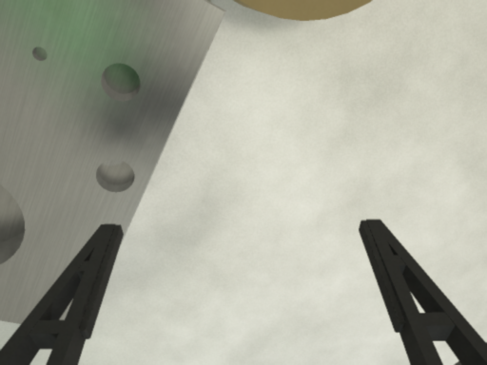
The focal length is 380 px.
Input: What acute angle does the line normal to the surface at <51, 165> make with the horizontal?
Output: 90 deg
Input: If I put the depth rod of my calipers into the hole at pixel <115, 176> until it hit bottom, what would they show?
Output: 0.2 inches
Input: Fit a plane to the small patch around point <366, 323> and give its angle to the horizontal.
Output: 0 deg
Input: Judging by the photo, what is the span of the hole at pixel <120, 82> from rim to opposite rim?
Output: 0.5 inches
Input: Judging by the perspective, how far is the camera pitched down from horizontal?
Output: 59 deg
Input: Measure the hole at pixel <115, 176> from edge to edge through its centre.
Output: 0.5 inches
